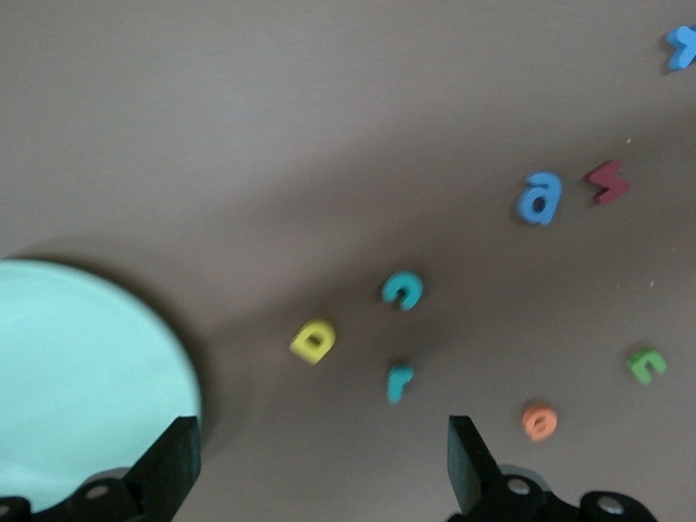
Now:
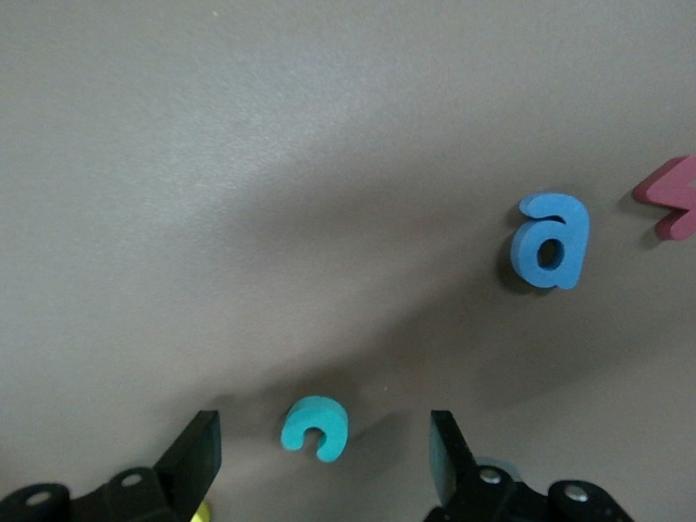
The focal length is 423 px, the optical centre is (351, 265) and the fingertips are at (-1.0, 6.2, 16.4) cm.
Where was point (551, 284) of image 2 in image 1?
[538, 221]
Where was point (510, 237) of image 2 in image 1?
[519, 194]
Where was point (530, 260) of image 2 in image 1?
[527, 207]
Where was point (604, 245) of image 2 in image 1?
[566, 203]
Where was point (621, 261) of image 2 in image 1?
[574, 212]
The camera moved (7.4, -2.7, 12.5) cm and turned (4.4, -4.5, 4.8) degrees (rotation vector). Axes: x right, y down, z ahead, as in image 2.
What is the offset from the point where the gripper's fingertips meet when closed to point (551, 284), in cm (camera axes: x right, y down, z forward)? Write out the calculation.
In image 1: (538, 221)
Lens distortion: small
With the camera's turn undone = (538, 221) rotated by (-4.4, 4.5, -4.8) degrees = (575, 235)
Parallax in y = 235 - 284 = -49 px
Pixels from centre = 235 - 265 = -30 px
Depth = (focal length * move down - pixels from centre * move ahead) / parallax = (423 * (-2.7) - (-30) * 12.5) / (-49) = (-1142.1 - (-375)) / (-49) = -767.1 / (-49) = 15.7 cm
Right of the camera = (x - centre x) * depth / focal length = (551 - 351) * 15.7 / 423 = 7.4 cm
Down from the camera = (y - centre y) * depth / focal length = (284 - 265) * 15.7 / 423 = 0.7 cm
Offset = (right, down, depth) - fingertips = (7.4, 0.7, 15.7) - (-1.0, 6.2, 16.4) = (8.4, -5.5, -0.7) cm
If I closed now, would that point be between the fingertips? no
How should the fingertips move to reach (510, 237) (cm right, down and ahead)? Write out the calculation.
In image 1: (519, 194)
Lens distortion: small
With the camera's turn undone = (519, 194) rotated by (-4.4, 4.5, -4.8) degrees = (551, 210)
Parallax in x = 551 - 510 = 41 px
Pixels from centre = 551 - 351 = 200 px
Depth = (focal length * move right - pixels from centre * move ahead) / parallax = (423 * 7.4 - 200 * 12.5) / 41 = (3130.2 - 2500) / 41 = 630.2 / 41 = 15.4 cm
Right of the camera = (x - centre x) * depth / focal length = (510 - 351) * 15.4 / 423 = 5.8 cm
Down from the camera = (y - centre y) * depth / focal length = (237 - 265) * 15.4 / 423 = -1.0 cm
Offset = (right, down, depth) - fingertips = (5.8, -1.0, 15.4) - (-1.0, 6.2, 16.4) = (6.8, -7.2, -1.0) cm
If I closed now, would that point be between the fingertips? no
